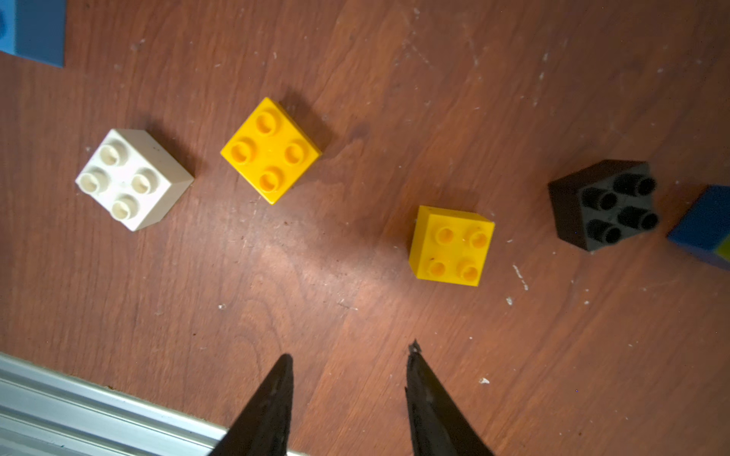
In camera terms, does the TCP go up or down to point at the black brick @ 605,206? Answer in JSON. -> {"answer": "up"}
How should I move, left or right, to get my gripper in line with the white brick @ 132,179? Answer in JSON. -> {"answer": "left"}
Would the gripper have to move left or right to meet the aluminium rail @ 78,403? Answer in JSON. -> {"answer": "left"}
Must the jaws be moved left so they line up with the black brick @ 605,206? Answer in JSON. -> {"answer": false}
How much approach distance remains between the fingertips and the aluminium rail @ 78,403 (inches)? Answer in JSON. -> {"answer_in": 1.5}
What's the z-distance of the white brick @ 132,179 from the camera (inches)? Answer in JSON. -> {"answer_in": 4.3}
